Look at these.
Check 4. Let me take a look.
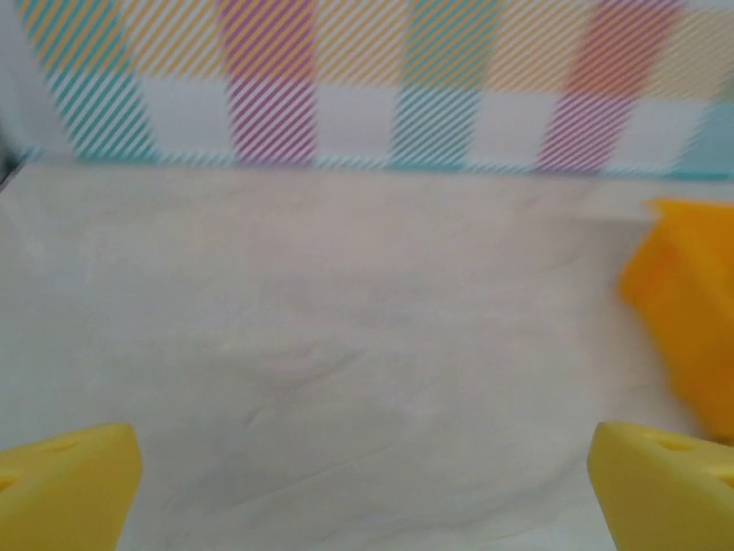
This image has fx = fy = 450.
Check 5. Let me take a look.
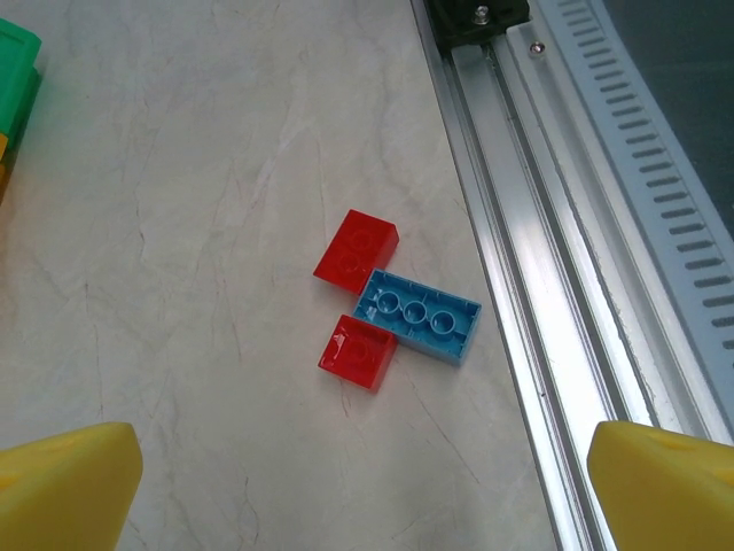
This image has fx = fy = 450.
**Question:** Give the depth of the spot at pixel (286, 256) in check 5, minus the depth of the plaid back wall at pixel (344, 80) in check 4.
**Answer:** -15.6 cm

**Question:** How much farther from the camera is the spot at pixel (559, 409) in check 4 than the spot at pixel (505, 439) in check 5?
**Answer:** 6.7 cm

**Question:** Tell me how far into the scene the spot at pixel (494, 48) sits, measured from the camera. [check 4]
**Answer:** 44.5 cm

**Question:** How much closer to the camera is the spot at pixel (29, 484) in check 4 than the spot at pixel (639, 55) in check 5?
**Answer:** 23.6 cm

